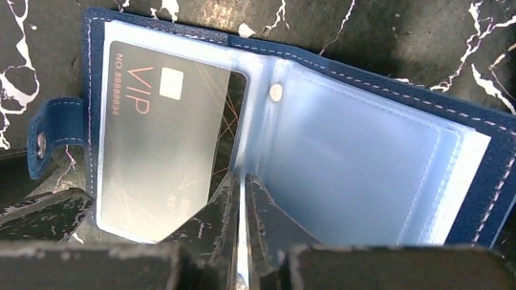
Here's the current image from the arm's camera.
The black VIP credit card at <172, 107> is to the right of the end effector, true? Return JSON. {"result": false}
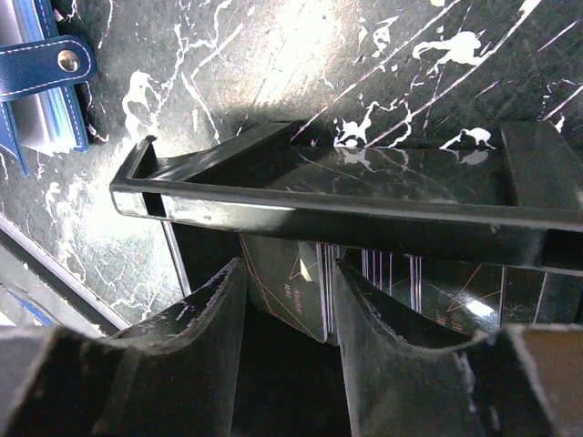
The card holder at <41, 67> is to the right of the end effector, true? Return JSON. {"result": false}
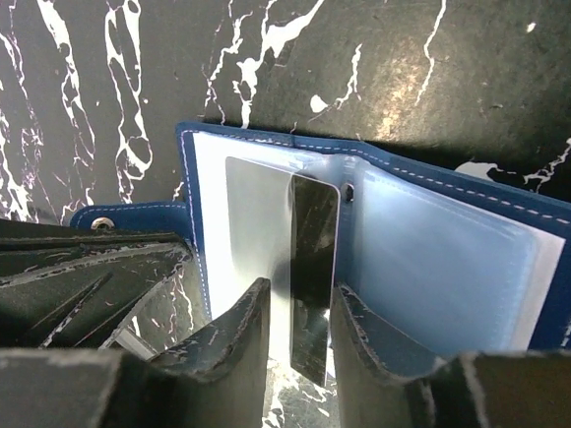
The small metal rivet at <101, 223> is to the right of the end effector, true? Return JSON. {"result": false}
